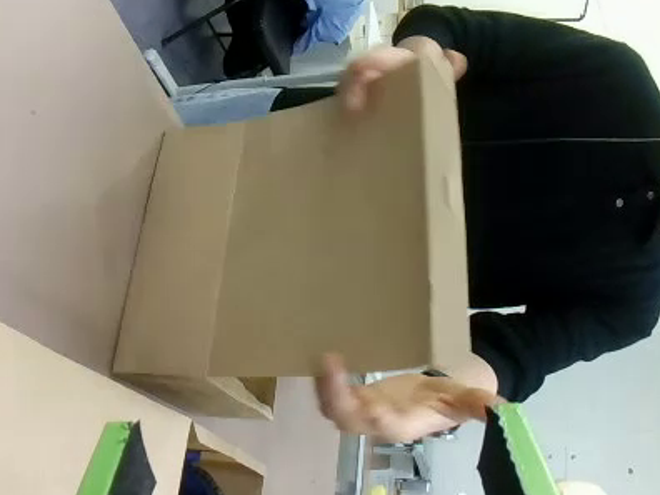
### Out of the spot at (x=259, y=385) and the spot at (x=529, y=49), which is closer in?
The spot at (x=259, y=385)

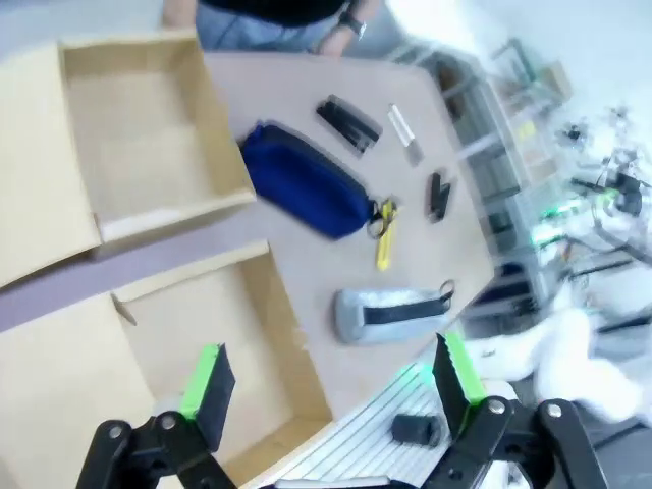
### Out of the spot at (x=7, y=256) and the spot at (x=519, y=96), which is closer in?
The spot at (x=7, y=256)

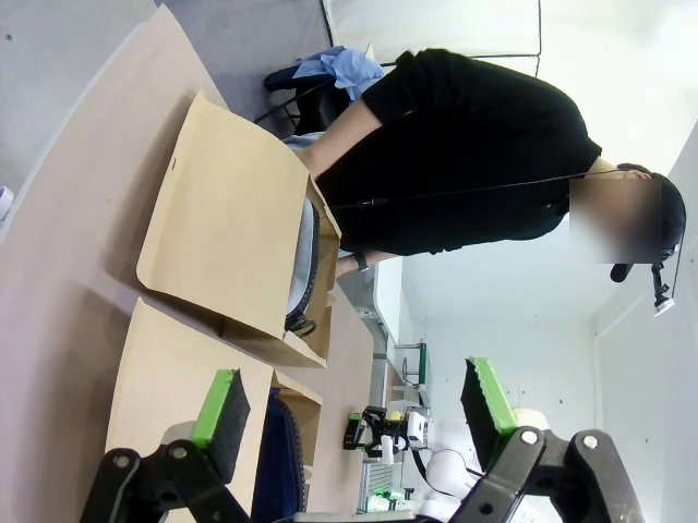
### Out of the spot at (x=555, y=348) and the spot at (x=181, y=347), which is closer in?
The spot at (x=181, y=347)

